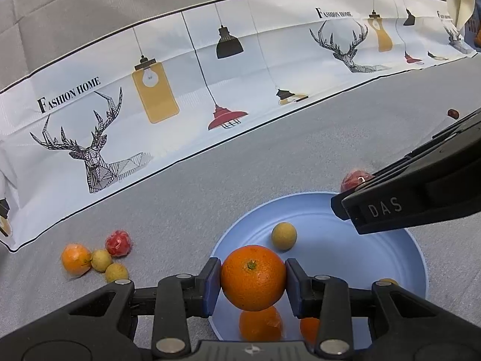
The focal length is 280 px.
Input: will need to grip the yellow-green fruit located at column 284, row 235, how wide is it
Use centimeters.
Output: Roughly 2.5 cm
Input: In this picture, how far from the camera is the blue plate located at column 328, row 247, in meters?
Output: Roughly 0.271 m
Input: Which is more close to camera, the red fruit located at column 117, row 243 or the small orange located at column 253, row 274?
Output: The small orange
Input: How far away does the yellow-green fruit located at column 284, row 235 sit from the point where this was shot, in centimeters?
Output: Roughly 26.9 cm
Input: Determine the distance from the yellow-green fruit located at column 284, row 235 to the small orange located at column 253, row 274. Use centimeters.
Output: Roughly 13.8 cm
